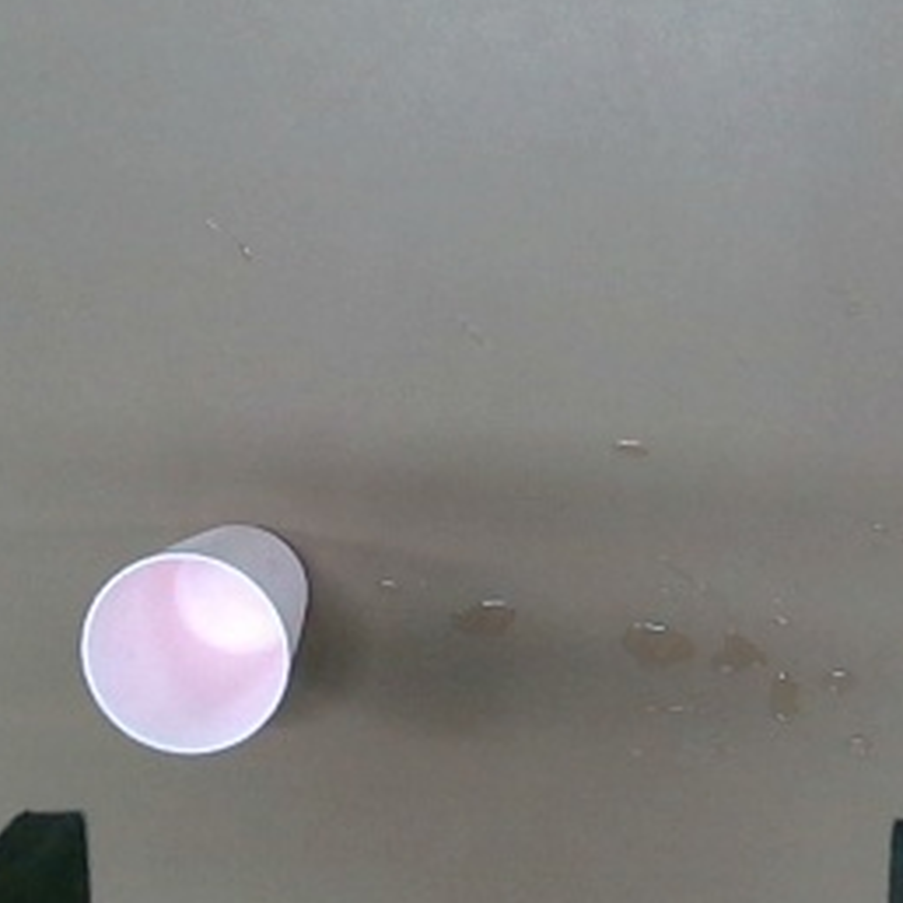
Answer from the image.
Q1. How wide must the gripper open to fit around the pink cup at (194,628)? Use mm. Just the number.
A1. 86

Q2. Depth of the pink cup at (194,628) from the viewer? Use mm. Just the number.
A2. 570

